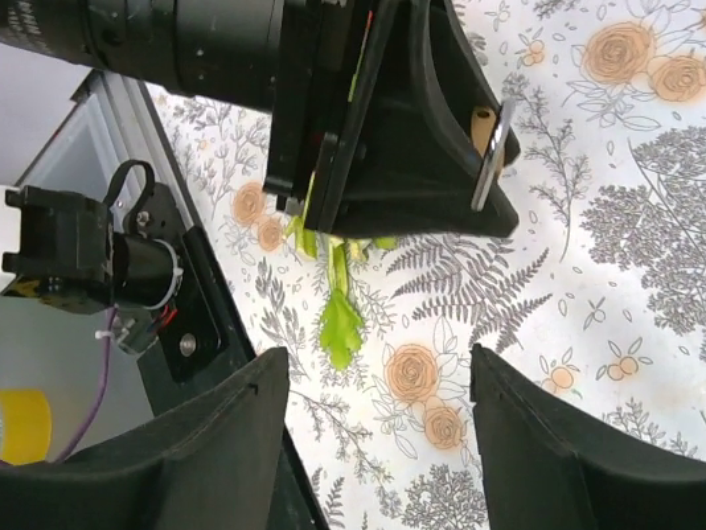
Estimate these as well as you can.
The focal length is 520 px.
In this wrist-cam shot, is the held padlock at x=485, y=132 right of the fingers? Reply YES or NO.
YES

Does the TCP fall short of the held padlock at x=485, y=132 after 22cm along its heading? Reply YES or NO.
NO

